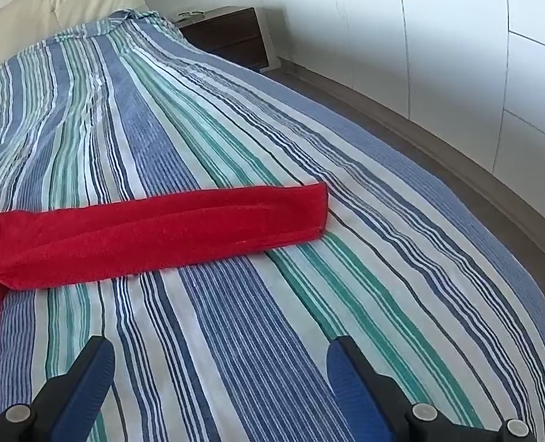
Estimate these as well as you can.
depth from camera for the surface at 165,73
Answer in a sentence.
The distance between the lens and the surface at 165,73 is 67.4 cm.
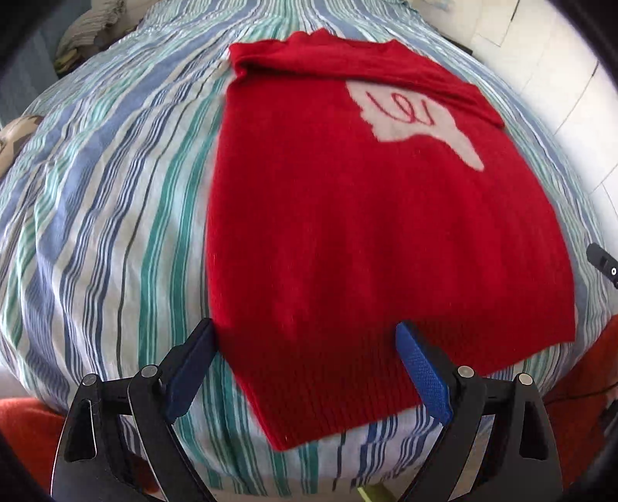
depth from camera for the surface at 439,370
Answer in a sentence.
The distance between the lens and the surface at 439,370 is 6.7 cm.
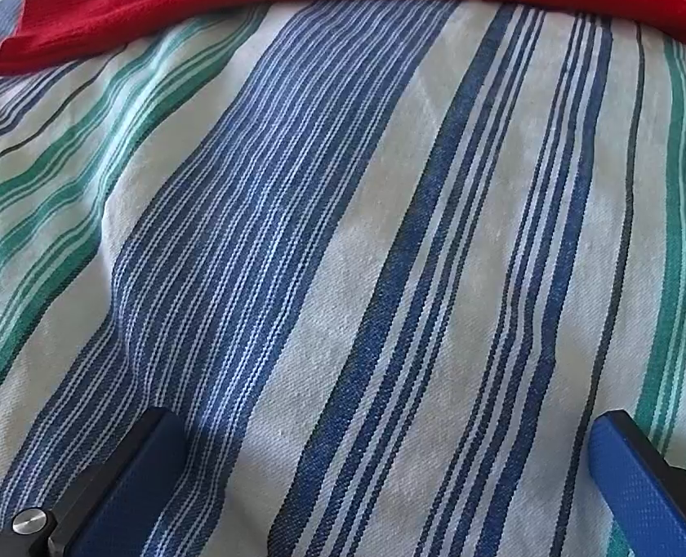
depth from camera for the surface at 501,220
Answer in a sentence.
The distance between the lens and the surface at 501,220 is 12.0 cm.
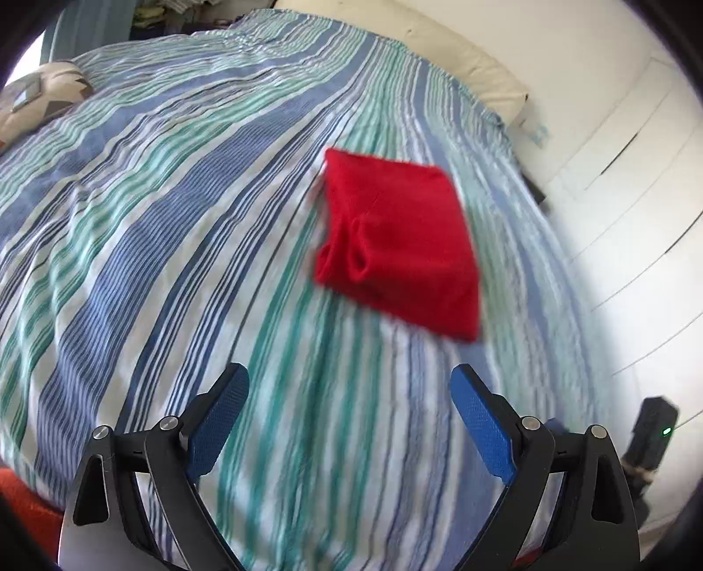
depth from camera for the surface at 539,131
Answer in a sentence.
The distance between the lens and the surface at 539,131 is 134.2 cm.
